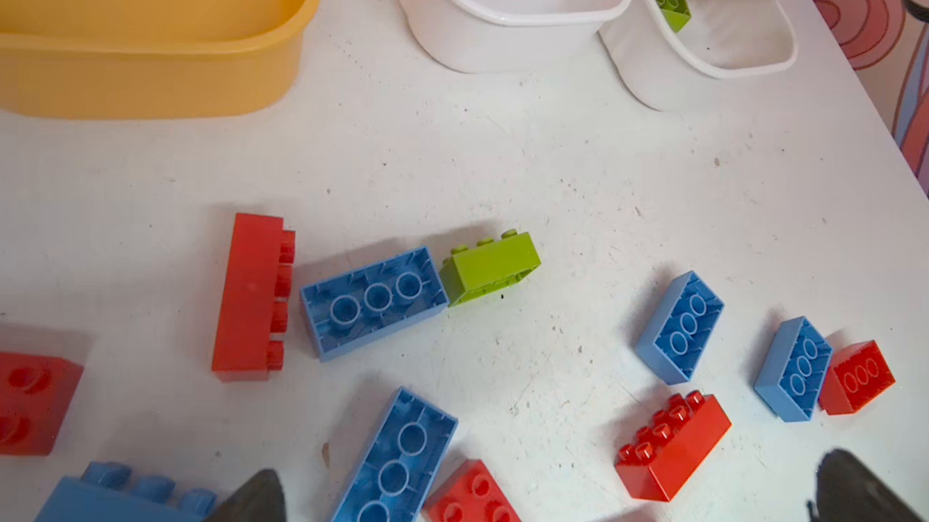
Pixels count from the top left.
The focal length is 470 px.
Towing the blue lego at (676,334) and the blue brick at (375,514) away from the lens together, is the blue brick at (375,514) the trailing one?
A. no
B. yes

B

Which way should a wrist camera swing, left or right, to re-center its view from the blue lego at (676,334) to the blue brick at (375,514)?
A. left
B. right

A

Considering only the blue brick at (375,514) and the blue lego at (676,334), is the blue brick at (375,514) in the background or the foreground?
A. the foreground
B. the background

A

If the robot shifts sideways to the camera's left, does it go toward or away from the blue lego at (676,334)?
A. away from
B. toward

A

